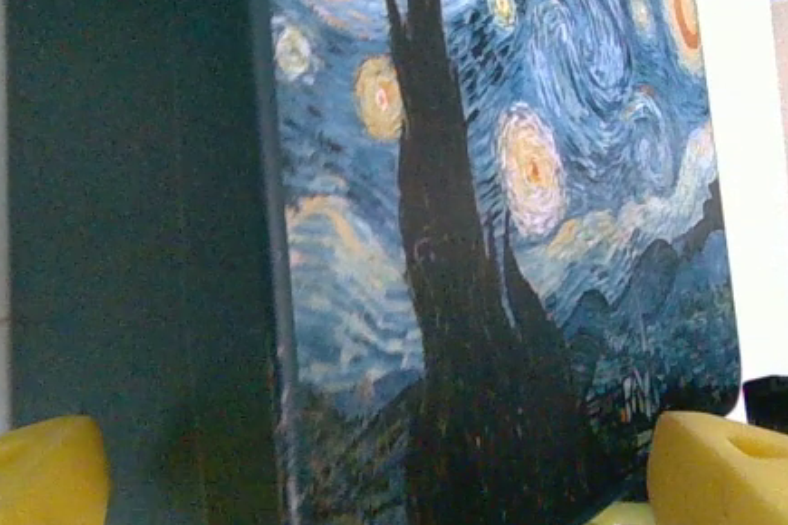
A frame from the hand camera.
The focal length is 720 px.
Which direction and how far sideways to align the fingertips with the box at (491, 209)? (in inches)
Around 0.7 in right.
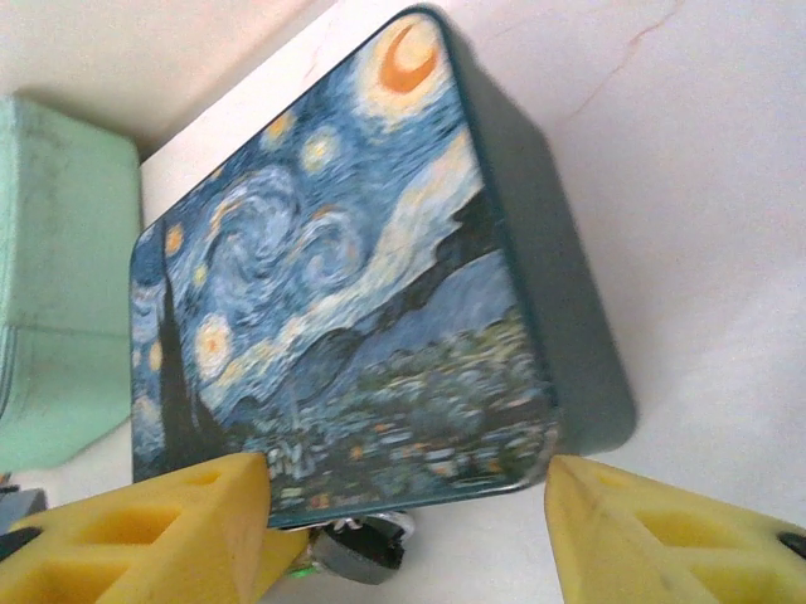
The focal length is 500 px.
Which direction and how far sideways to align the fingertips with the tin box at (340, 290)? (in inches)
Around 0.7 in left.
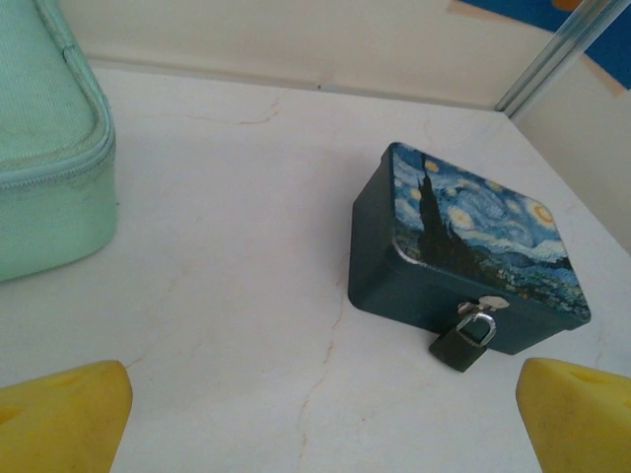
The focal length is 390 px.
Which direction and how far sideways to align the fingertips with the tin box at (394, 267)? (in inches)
Around 2.0 in right.
